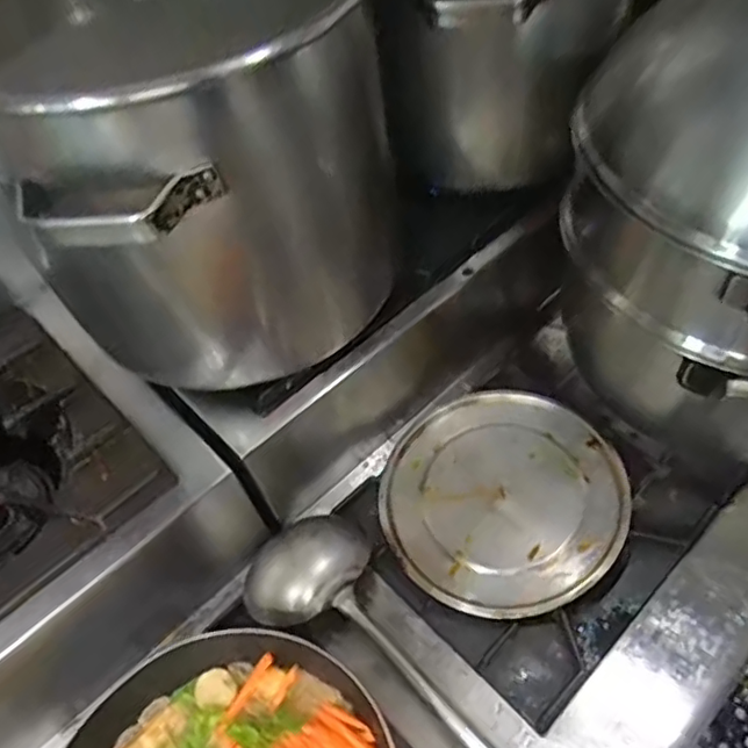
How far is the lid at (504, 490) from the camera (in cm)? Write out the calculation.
Endpoints: (377, 507), (632, 507)
Actual span ≈ 27.3 cm
Apparent span = 632 - 377 = 255 px
Focal length ≈ 670 px
Distance from the camera = focal length * actual span / apparent span = 670 * 27.3 / 255 = 71.7 cm
